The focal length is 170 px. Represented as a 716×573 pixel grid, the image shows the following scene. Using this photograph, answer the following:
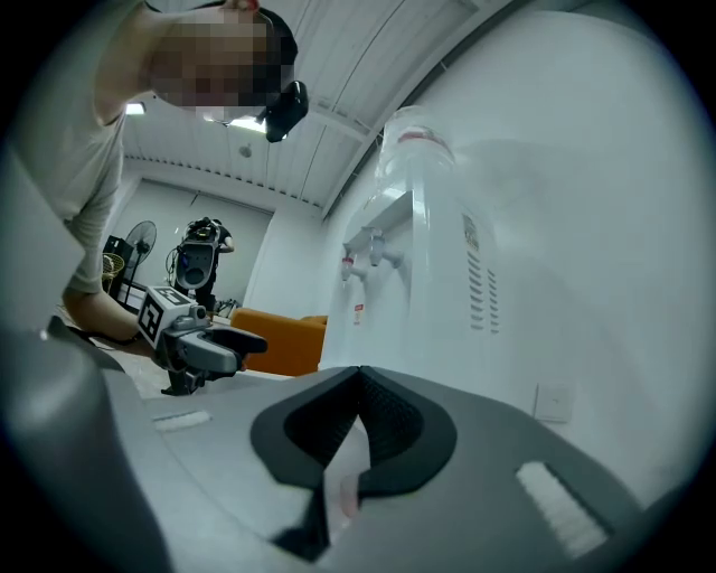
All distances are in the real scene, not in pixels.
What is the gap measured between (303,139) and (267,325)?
260.7 centimetres

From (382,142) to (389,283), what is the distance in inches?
92.44

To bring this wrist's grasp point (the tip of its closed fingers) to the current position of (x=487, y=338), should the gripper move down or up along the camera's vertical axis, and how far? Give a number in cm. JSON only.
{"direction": "down", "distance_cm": 3.4}

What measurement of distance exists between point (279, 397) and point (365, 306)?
10.72 inches

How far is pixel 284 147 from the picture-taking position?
2.009 metres

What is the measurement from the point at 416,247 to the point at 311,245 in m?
3.234

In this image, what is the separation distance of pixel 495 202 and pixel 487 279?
1.336ft

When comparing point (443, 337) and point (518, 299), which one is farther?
point (518, 299)

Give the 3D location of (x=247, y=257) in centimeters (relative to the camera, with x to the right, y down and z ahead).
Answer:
(-211.6, -51.8, 280.3)

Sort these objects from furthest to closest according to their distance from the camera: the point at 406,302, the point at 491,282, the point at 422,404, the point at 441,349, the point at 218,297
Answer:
the point at 218,297 → the point at 491,282 → the point at 406,302 → the point at 441,349 → the point at 422,404

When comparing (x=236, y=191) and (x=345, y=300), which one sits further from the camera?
(x=236, y=191)

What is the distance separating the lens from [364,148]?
1.823 m

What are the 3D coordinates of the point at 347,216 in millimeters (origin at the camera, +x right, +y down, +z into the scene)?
(-186, -926, 2171)

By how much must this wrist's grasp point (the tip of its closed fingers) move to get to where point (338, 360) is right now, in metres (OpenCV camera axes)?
(-0.044, 0.115, 0.251)

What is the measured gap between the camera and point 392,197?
0.287 metres

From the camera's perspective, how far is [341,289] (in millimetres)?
431

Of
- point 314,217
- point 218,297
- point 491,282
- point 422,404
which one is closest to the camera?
point 422,404

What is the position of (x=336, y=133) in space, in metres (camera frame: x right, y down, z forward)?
(-0.336, -2.039, 1.813)

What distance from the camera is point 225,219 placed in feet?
8.856

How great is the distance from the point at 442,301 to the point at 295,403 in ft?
0.583

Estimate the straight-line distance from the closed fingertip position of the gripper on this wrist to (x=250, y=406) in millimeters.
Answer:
64

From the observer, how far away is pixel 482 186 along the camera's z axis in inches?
20.08

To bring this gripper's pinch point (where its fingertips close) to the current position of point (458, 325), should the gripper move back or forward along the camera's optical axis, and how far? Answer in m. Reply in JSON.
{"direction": "forward", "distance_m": 0.088}

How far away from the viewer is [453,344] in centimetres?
18.5

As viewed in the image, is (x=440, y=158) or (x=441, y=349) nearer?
(x=441, y=349)

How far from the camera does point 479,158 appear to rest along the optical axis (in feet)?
1.744

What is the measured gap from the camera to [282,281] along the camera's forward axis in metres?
2.802
